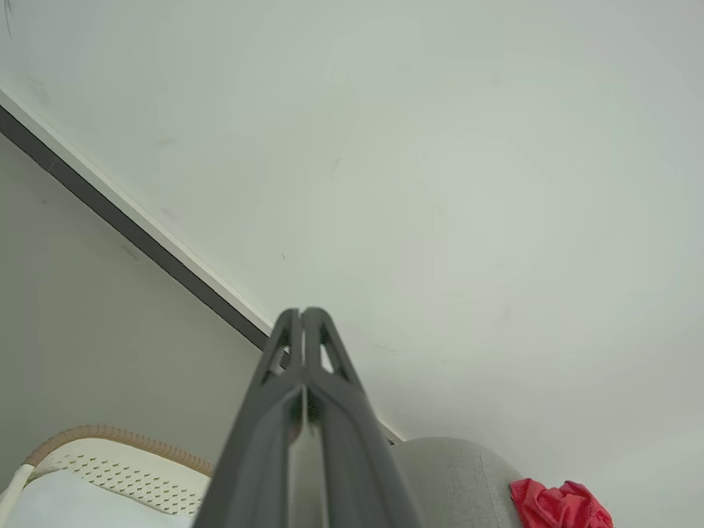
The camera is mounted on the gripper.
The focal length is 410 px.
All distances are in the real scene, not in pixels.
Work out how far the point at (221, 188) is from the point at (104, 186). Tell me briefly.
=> Close to 20.4 centimetres.
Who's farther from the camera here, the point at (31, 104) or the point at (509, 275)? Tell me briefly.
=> The point at (509, 275) is further.
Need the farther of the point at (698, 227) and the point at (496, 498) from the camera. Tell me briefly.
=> The more distant is the point at (698, 227).
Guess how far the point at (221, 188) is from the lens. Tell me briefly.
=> 66.2 centimetres or so.
